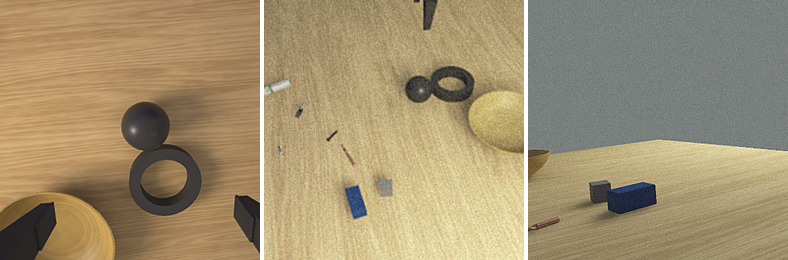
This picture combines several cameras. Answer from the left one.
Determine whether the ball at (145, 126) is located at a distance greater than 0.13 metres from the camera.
Yep
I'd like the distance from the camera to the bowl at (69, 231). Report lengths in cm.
About 39.1 centimetres from the camera.
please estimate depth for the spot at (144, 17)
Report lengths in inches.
Approximately 12.4 inches.
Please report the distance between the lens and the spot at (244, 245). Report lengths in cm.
Depth: 40.0 centimetres.
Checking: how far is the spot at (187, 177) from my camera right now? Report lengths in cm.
The camera is 36.9 centimetres from the spot at (187, 177).
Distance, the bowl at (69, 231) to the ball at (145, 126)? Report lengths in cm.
Just about 23.3 centimetres.
